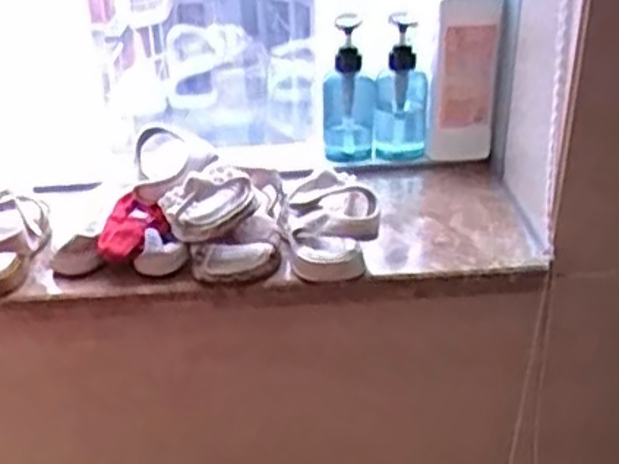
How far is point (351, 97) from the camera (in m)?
0.89
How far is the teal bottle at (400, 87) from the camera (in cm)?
90.7
